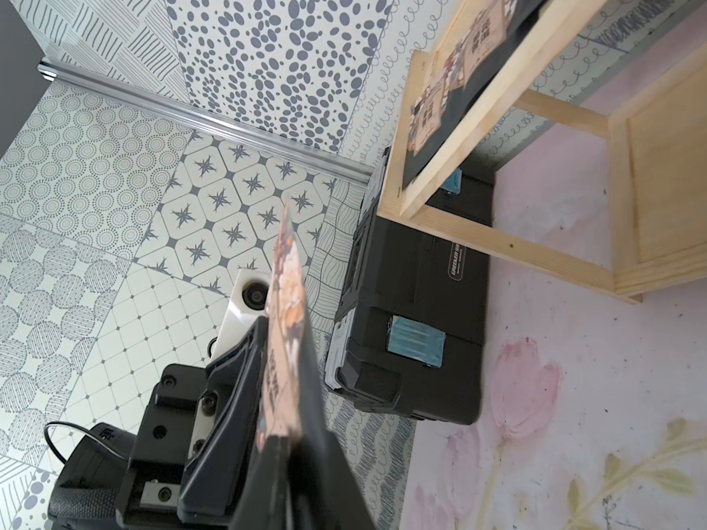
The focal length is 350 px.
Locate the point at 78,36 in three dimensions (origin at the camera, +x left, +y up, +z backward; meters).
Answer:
(0.529, 0.412, -0.586)

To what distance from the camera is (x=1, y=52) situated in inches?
21.53

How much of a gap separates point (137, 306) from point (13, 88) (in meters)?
0.483

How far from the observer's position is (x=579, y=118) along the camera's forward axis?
390 mm

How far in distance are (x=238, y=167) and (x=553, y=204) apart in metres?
0.570

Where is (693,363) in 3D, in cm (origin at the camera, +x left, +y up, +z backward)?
(-23.2, -6.3, -29.1)

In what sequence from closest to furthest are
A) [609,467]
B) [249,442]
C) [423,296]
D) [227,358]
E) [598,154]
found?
[249,442]
[227,358]
[609,467]
[598,154]
[423,296]

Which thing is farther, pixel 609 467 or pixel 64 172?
pixel 64 172

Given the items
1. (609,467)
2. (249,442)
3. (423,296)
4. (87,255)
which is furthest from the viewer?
(87,255)

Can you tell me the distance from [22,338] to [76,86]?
20.01 inches

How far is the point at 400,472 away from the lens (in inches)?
26.50

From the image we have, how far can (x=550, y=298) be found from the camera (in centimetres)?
43.6

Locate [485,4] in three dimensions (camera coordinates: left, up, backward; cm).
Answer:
(-8.5, 16.1, -24.4)

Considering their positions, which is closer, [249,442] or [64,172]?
[249,442]

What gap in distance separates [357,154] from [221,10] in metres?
0.355

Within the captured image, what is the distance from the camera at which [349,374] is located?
18.68 inches

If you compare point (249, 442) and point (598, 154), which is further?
point (598, 154)

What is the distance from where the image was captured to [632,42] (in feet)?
1.474

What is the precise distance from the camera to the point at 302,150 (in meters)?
0.753

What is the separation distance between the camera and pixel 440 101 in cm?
26.9

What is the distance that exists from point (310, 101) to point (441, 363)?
0.464 m

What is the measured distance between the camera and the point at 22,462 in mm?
511

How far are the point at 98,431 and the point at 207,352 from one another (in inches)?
16.37
